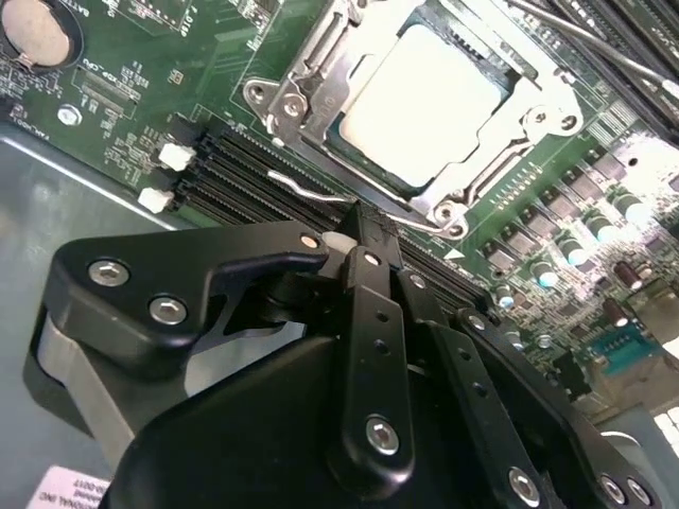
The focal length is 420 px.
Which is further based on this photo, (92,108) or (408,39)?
(92,108)

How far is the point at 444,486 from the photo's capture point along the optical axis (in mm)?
68

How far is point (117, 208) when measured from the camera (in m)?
0.163

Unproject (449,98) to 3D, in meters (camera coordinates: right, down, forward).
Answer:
(0.037, -0.050, 0.137)

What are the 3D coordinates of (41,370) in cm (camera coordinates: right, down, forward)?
(-5.6, 2.3, 7.8)

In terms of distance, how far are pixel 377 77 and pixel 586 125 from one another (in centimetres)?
7.8

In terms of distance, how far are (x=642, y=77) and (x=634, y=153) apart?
0.093 ft

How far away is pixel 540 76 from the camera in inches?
5.44

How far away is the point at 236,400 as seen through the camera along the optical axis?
6.7 cm

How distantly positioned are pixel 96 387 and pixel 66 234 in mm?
130

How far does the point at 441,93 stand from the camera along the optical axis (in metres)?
0.137

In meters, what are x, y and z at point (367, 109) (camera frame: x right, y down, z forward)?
(0.010, -0.048, 0.141)

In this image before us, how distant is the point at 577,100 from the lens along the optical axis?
0.472 ft

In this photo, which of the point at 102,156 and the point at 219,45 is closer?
the point at 219,45

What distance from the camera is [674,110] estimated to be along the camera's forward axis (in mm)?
143

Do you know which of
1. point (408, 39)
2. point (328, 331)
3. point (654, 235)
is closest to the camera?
point (328, 331)

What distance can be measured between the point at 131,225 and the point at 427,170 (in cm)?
11.6

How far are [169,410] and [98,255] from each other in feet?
0.107

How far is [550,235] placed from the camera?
176 millimetres

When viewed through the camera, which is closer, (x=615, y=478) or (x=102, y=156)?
(x=615, y=478)

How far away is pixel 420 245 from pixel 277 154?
0.235 feet

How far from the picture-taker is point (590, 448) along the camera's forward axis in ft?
0.290

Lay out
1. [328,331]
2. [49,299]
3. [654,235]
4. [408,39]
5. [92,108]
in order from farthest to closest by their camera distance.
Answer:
[654,235]
[92,108]
[408,39]
[328,331]
[49,299]
